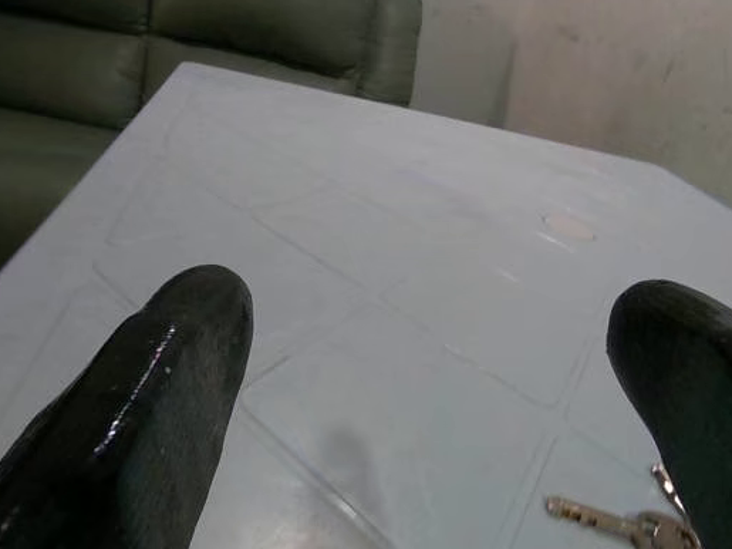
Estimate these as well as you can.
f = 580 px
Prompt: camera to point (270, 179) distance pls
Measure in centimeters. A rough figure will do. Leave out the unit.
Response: 44

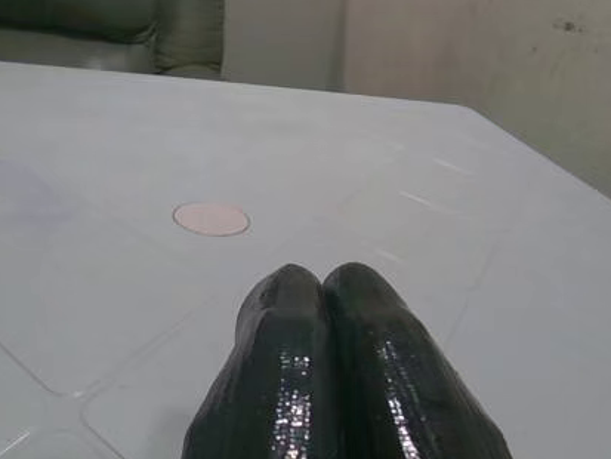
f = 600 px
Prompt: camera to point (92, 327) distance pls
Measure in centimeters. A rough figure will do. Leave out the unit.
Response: 27

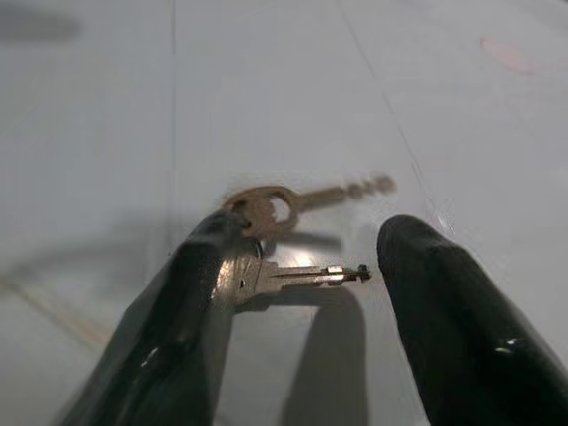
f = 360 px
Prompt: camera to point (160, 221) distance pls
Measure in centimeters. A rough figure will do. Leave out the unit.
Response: 12

